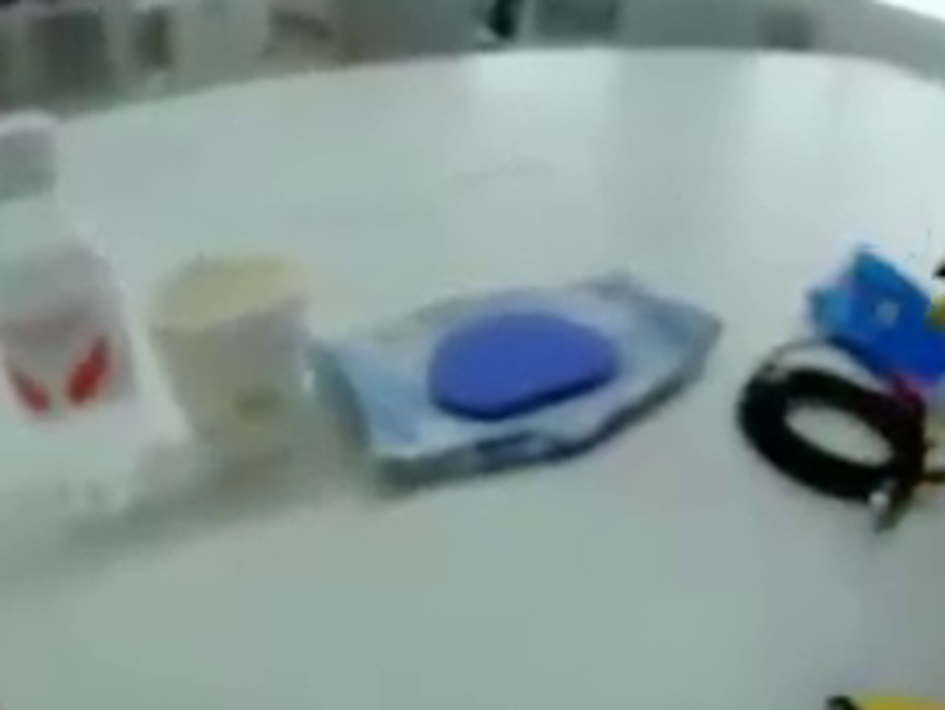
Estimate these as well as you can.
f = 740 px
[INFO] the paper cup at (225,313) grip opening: 6.5 centimeters
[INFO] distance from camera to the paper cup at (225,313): 30.0 centimeters
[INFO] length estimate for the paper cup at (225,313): 9.4 centimeters
